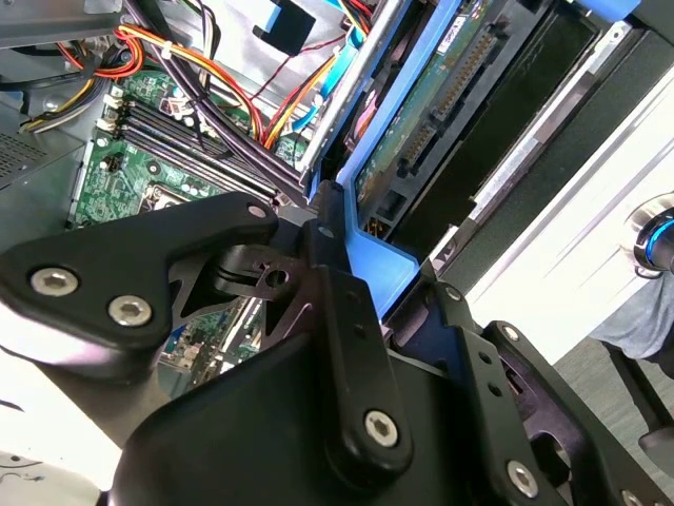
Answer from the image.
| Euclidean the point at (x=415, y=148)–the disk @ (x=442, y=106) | 1.7 centimetres |
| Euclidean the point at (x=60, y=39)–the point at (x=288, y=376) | 24.8 centimetres |
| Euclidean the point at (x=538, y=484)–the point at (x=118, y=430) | 6.8 centimetres |
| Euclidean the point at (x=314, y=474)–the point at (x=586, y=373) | 189.6 centimetres |
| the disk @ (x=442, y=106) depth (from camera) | 15.0 centimetres |
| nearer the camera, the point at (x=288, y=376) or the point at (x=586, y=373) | the point at (x=288, y=376) |
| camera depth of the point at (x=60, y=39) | 22.5 centimetres |
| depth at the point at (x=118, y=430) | 6.2 centimetres |
